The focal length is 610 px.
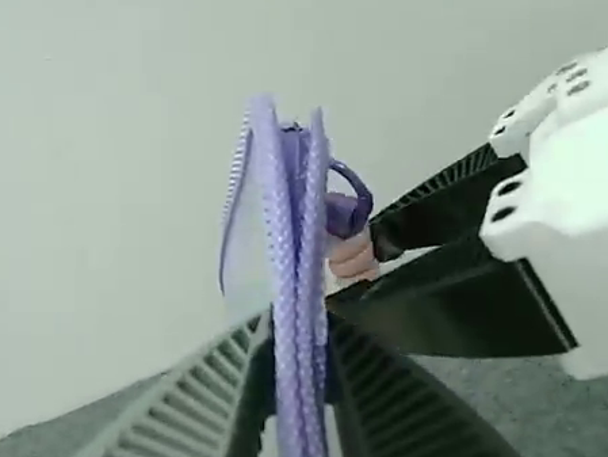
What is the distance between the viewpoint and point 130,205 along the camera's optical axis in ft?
1.780

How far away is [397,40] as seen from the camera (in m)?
0.598

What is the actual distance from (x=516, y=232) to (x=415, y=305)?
3.1cm

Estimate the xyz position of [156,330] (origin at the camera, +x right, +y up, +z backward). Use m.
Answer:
(-0.138, -0.095, -0.583)

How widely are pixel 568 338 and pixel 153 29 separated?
0.466 m

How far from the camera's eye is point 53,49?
0.483 metres

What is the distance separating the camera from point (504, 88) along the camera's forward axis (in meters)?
0.673

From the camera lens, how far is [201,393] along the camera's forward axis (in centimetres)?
9.9

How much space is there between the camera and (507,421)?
45.3 cm

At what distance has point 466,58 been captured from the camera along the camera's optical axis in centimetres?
63.8

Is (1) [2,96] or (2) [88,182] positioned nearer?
(1) [2,96]

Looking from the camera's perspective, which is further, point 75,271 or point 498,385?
point 75,271

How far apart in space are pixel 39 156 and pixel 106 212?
2.70 inches

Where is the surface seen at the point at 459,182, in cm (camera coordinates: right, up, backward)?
(4.3, 1.3, -16.7)

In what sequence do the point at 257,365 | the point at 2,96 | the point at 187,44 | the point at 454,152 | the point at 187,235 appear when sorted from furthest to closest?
1. the point at 454,152
2. the point at 187,235
3. the point at 187,44
4. the point at 2,96
5. the point at 257,365

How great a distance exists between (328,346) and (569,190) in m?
0.053

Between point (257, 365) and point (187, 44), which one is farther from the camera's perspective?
point (187, 44)

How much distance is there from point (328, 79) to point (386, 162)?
111 millimetres

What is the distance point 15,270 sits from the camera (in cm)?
51.8

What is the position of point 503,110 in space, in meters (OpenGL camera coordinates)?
(0.224, 0.133, -0.681)

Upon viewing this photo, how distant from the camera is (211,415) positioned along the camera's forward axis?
9.4 cm

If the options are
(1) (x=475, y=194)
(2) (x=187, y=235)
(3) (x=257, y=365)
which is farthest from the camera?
(2) (x=187, y=235)

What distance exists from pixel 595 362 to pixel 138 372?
528mm
